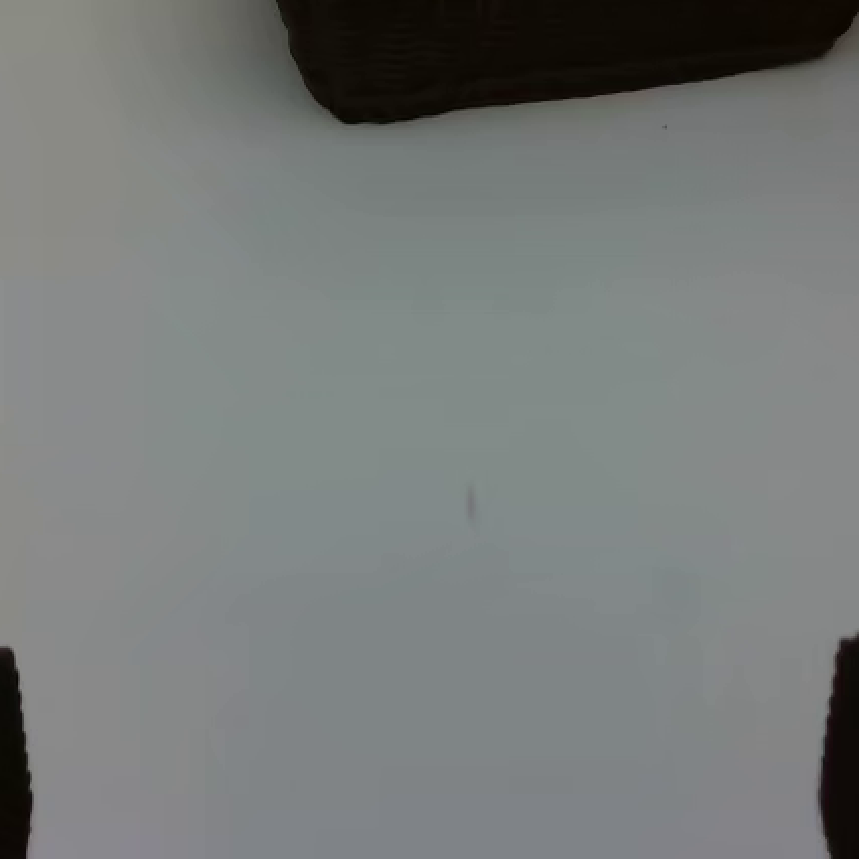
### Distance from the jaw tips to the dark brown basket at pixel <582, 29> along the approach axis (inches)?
11.2 in

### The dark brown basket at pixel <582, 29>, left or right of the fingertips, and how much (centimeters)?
5.7 cm right

